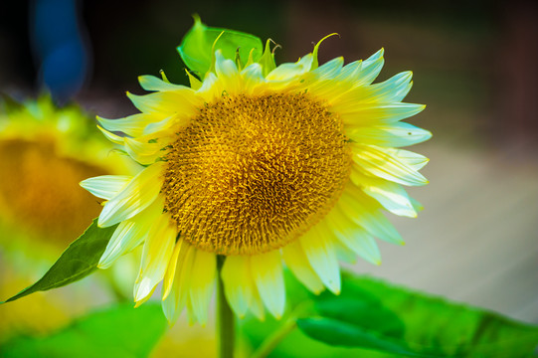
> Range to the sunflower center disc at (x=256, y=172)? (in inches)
16.4 in
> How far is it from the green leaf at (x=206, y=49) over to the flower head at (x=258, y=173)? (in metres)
0.070 m
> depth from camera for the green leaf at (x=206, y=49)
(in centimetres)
39.8 cm
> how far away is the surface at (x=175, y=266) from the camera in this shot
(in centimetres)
40.8 cm
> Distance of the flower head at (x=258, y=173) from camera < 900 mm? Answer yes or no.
yes
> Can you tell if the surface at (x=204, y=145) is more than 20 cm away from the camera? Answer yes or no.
yes
